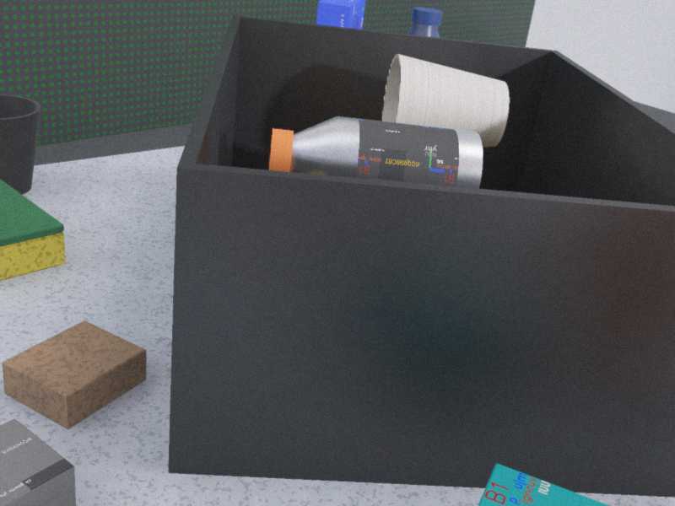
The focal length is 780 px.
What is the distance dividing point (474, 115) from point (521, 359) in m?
0.290

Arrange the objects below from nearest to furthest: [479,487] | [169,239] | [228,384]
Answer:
[228,384] → [479,487] → [169,239]

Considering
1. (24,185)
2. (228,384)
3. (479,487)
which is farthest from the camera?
(24,185)

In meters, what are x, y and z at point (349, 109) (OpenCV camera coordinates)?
(0.011, -0.135, 0.731)

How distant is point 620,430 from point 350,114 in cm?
41.4

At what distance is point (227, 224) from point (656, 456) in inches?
10.46

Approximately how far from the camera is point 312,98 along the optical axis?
724 mm

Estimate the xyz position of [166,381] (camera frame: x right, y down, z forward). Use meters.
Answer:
(-0.105, 0.079, 0.480)

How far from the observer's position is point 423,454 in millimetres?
413

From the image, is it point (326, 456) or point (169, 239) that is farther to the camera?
point (169, 239)

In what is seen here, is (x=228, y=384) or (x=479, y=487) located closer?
(x=228, y=384)

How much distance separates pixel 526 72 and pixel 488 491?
1.615 feet

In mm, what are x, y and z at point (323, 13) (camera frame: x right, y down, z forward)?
(-15, -263, 855)

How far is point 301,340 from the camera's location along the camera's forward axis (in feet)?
1.238

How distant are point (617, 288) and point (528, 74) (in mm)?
399

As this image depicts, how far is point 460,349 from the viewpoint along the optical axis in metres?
0.385

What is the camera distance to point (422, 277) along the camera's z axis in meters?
0.366

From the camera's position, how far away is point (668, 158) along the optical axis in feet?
1.628

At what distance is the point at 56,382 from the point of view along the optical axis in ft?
1.407

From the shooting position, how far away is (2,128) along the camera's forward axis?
0.658 metres

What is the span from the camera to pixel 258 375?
385 millimetres

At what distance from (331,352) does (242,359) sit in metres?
0.043
